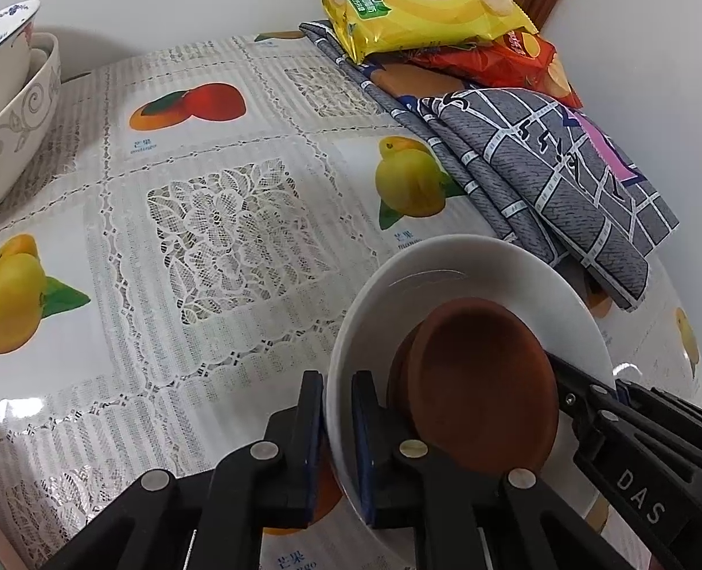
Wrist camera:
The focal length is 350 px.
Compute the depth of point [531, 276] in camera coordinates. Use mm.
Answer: 135 mm
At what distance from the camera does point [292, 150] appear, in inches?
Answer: 8.0 in
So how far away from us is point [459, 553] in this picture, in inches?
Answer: 1.8 in
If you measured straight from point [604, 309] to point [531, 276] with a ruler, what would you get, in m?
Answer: 0.147 m
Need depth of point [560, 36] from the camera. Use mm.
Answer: 374 mm
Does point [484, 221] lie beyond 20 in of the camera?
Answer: no
